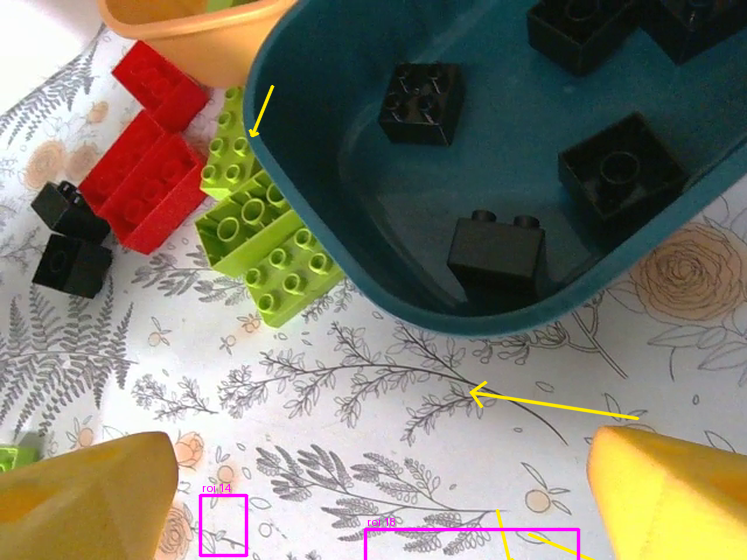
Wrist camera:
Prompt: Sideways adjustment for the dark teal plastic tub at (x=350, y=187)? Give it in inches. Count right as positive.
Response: -0.5

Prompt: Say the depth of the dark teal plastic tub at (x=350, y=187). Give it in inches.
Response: 8.8

